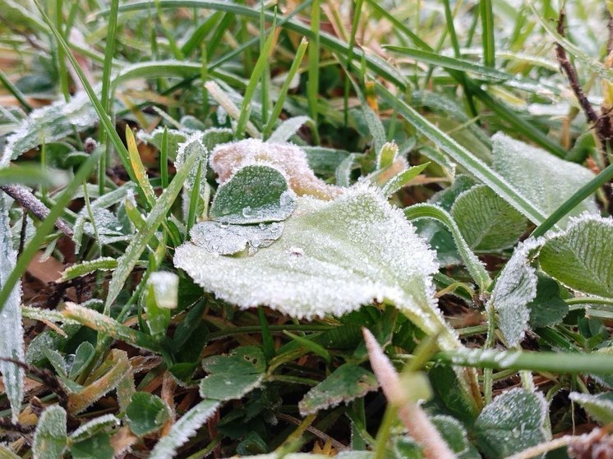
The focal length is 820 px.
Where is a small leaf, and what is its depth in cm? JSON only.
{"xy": [274, 158], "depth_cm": 16.0}
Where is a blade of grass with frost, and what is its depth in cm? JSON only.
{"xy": [463, 157], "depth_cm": 16.3}
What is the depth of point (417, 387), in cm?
10.6
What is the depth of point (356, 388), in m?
0.127
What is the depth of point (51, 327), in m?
0.143
